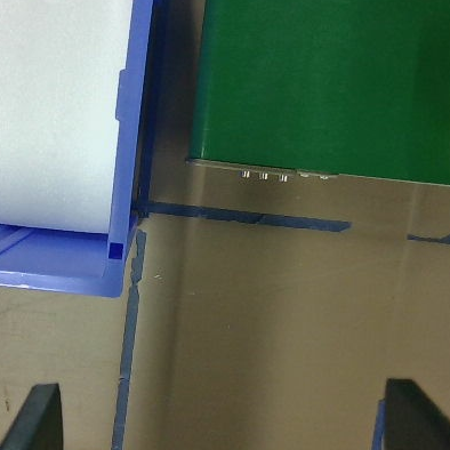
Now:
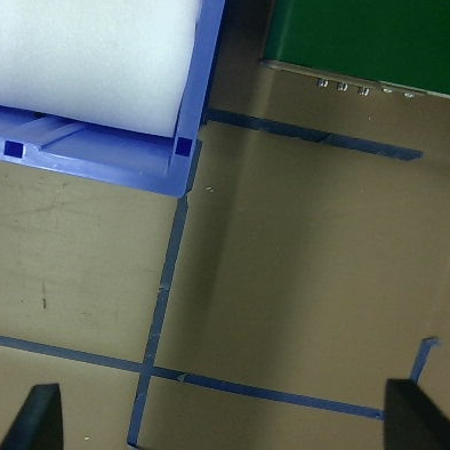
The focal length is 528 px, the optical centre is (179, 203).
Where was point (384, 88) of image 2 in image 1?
[301, 174]
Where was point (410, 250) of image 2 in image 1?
[354, 316]
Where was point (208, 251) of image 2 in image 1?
[163, 337]
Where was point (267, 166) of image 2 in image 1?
[210, 250]
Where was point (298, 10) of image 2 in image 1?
[214, 114]
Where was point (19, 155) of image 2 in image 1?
out of view
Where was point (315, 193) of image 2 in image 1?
[258, 271]
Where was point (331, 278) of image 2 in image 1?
[284, 350]
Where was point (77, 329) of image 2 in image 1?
hidden
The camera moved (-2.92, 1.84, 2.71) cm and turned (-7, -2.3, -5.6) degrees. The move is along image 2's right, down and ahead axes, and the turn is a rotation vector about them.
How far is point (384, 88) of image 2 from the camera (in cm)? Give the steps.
In image 1: (301, 174)
Lens distortion: small
Without the rotation = (301, 174) rotated by (7, 2.3, 5.6) degrees = (331, 121)
Disparity in x = 331 - 384 = -53 px
Pixels from centre = 331 - 179 = 152 px
Depth = (focal length × move right - pixels from centre × move ahead) / disparity = (528 × (-2.92) - 152 × 2.71) / (-53) = (-1541.76 - 411.92) / (-53) = -1953.68 / (-53) = 36.9 cm
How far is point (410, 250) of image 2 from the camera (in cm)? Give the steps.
In image 1: (354, 316)
Lens distortion: small
Without the rotation = (354, 316) rotated by (7, 2.3, 5.6) degrees = (365, 268)
Disparity in x = 365 - 410 = -45 px
Pixels from centre = 365 - 179 = 186 px
Depth = (focal length × move right - pixels from centre × move ahead) / disparity = (528 × (-2.92) - 186 × 2.71) / (-45) = (-1541.76 - 504.06) / (-45) = -2045.82 / (-45) = 45.5 cm
